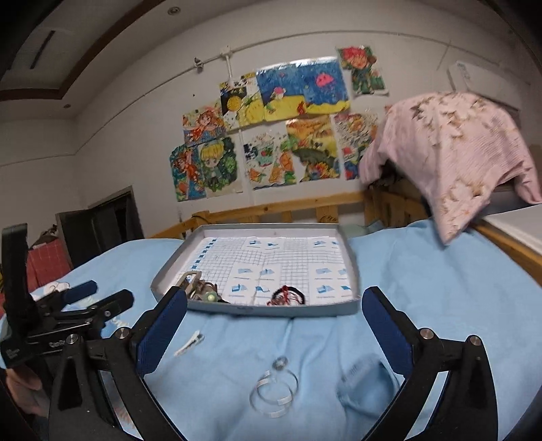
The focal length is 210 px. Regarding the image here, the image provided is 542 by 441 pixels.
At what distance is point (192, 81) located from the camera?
1.081 metres

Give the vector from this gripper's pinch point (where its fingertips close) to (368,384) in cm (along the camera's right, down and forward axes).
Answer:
(8.3, 10.1, 0.3)

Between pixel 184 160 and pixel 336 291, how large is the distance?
1.278 m

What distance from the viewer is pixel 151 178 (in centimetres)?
133.3

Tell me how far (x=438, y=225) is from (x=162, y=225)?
1.599 m

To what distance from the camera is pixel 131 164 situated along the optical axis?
4.404 ft

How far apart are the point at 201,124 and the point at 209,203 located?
20.28 inches

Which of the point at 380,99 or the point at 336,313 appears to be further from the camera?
the point at 380,99

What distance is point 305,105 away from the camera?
1.010m

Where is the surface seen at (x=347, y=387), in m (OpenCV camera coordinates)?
(0.066, 0.141, 0.137)

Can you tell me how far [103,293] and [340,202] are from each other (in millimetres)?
1081

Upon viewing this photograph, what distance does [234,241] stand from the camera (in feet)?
1.595

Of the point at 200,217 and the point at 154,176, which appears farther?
the point at 154,176

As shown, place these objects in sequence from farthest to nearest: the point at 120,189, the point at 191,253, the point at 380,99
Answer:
the point at 120,189 > the point at 380,99 > the point at 191,253

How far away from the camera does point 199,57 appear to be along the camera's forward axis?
1010mm

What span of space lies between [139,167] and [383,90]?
1768 millimetres

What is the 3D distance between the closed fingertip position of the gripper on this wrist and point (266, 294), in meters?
0.214

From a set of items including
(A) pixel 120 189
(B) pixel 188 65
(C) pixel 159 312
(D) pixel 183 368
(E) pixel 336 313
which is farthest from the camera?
(A) pixel 120 189

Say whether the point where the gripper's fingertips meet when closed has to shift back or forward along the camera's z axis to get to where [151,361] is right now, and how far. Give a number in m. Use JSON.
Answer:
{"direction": "back", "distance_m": 0.070}

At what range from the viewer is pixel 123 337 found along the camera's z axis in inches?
2.18

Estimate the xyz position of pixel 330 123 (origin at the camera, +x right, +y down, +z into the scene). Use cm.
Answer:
(31.9, -57.7, 101.2)

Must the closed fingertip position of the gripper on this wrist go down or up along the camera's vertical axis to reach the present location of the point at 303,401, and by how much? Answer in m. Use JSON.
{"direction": "down", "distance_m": 0.131}

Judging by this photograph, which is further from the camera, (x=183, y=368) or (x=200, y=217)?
(x=200, y=217)

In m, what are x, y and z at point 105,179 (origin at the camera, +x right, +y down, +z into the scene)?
(-1.560, -0.457, 1.448)

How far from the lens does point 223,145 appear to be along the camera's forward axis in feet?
3.821

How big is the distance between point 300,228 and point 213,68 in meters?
1.269

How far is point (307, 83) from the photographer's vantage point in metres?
0.968
